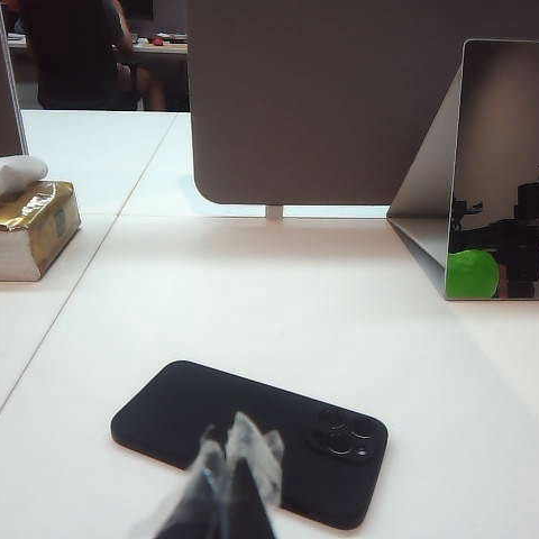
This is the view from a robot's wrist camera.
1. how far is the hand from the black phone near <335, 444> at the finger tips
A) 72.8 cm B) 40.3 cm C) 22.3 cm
C
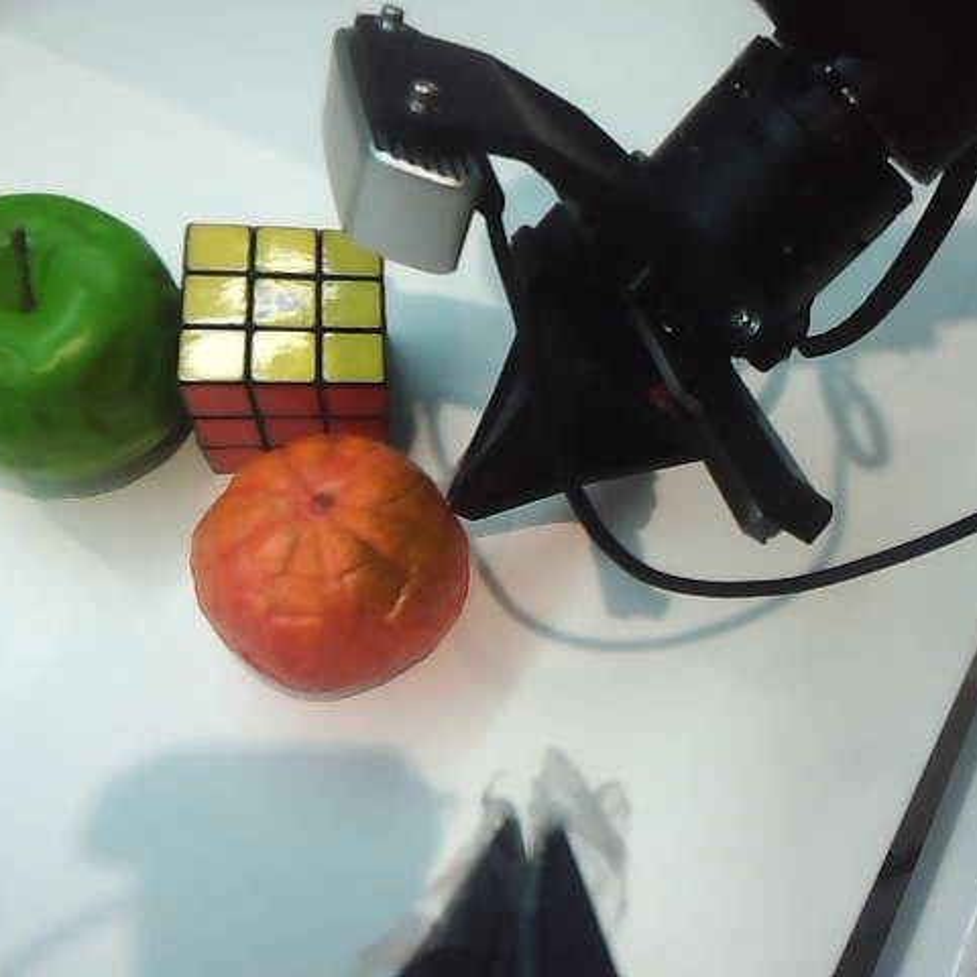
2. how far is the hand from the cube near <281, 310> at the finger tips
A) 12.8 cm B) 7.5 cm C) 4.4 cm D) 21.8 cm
D
